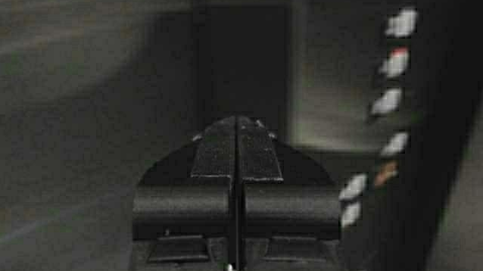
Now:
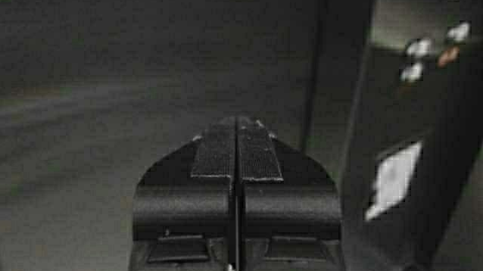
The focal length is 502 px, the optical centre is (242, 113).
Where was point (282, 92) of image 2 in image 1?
out of view
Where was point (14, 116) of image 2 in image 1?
out of view
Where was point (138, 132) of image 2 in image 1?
out of view
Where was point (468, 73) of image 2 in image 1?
[410, 178]
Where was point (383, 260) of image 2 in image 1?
out of view
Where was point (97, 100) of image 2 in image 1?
out of view
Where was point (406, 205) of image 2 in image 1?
out of view
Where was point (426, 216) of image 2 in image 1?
out of view
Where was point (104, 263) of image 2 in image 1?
out of view
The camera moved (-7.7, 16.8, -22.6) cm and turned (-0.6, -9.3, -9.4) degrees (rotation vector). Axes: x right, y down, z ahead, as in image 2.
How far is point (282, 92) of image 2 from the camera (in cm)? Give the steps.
Match in image 1: out of view, so can't triangulate
Depth by eye ≈ 69.5 cm
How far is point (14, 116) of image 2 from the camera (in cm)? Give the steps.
Match in image 1: out of view, so can't triangulate
Depth by eye ≈ 49.0 cm
